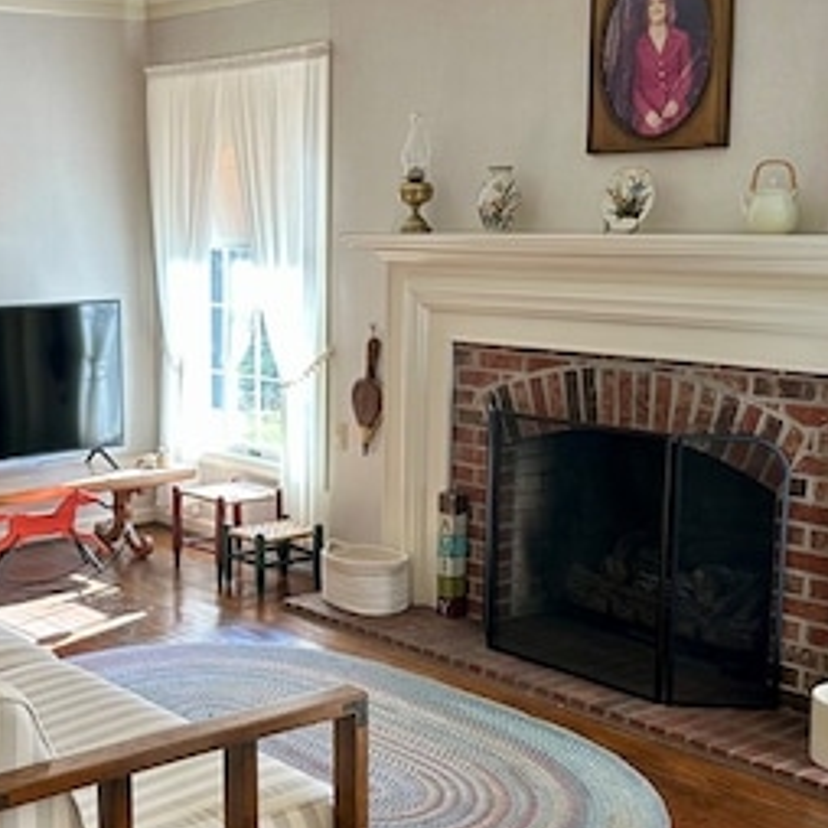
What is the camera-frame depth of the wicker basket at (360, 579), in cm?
532.0
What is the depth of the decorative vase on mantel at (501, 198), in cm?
489.8
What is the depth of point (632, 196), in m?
4.46
